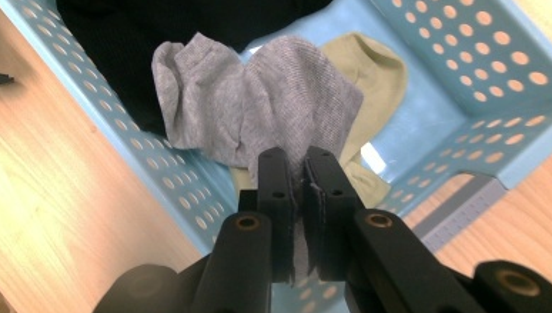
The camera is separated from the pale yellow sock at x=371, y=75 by 240 mm.
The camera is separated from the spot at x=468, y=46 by 200 mm.
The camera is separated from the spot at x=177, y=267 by 251 mm.
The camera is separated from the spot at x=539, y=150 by 163 mm.
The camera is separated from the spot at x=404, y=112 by 244 mm.
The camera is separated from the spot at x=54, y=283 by 254 mm.
